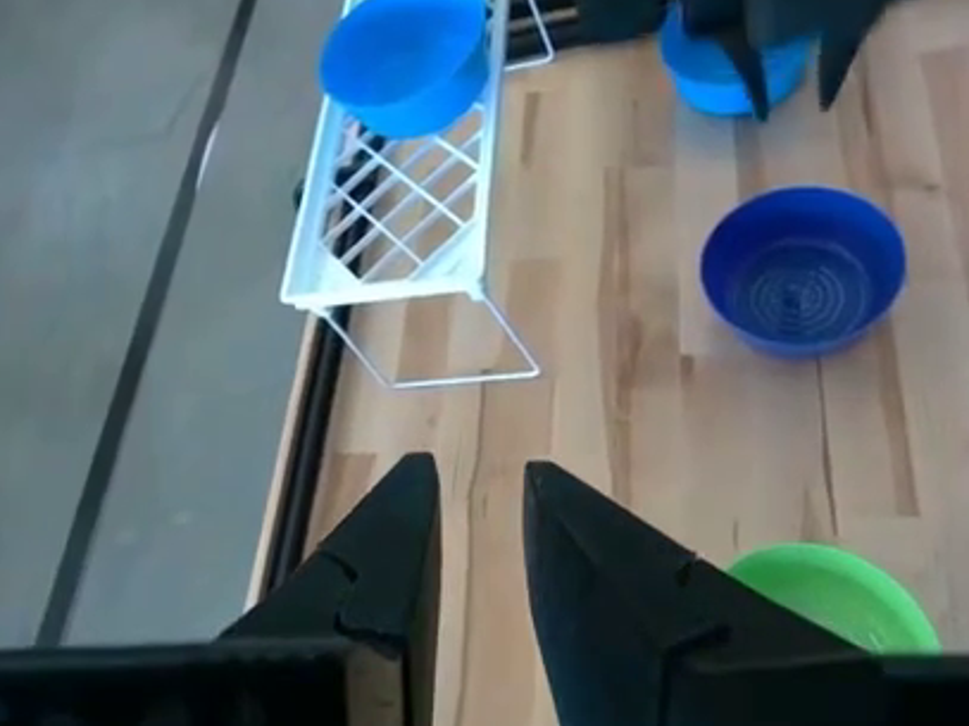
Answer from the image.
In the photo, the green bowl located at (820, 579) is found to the right of the gripper.
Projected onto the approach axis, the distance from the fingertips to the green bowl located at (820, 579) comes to 261mm.
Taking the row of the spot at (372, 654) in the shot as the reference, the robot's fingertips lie above it.
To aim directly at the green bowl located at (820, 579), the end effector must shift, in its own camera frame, down.
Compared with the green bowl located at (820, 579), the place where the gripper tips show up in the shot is higher.
